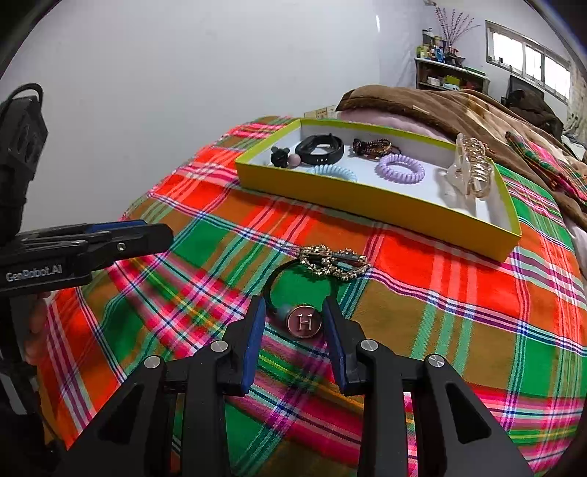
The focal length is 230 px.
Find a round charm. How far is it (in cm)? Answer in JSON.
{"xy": [304, 320], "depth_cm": 12.2}
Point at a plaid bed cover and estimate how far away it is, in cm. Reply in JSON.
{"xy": [298, 421], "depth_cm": 8.9}
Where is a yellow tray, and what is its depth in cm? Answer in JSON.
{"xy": [431, 207], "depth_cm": 14.1}
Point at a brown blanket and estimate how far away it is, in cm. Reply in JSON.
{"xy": [445, 108], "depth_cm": 39.6}
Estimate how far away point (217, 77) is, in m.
0.701
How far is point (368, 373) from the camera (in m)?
0.068
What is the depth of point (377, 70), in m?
1.199
